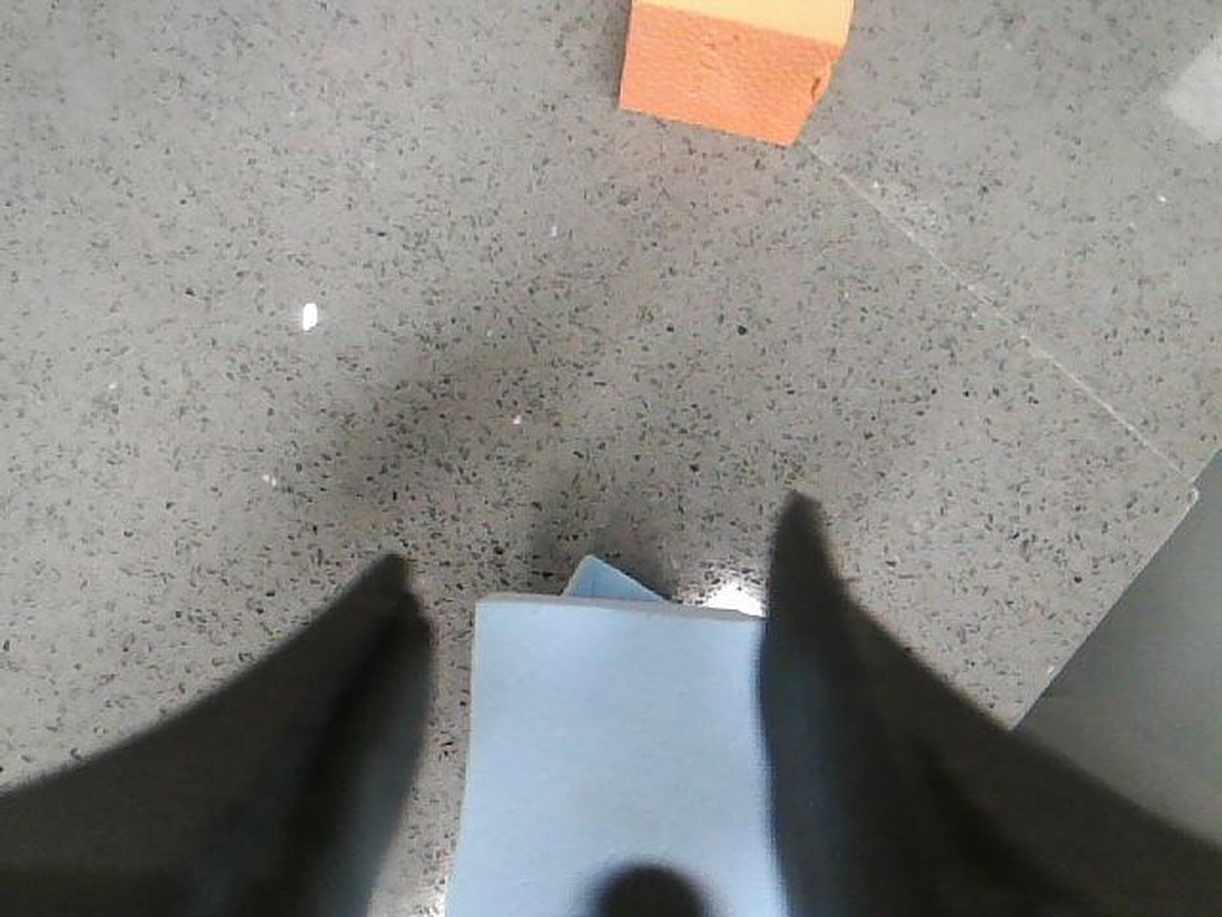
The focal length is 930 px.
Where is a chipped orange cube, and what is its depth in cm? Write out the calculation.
Position in the image: (728, 65)
Opposite edges: (623, 72), (829, 72)
Size in the image = 829 - 623 = 206 px
Real size ≈ 6.2 cm
Depth = focal length * real size / size in the image = 930 * 6.2 / 206 = 28.0 cm
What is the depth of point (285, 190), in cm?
30.3
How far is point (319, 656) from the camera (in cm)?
9.2
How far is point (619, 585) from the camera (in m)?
0.228
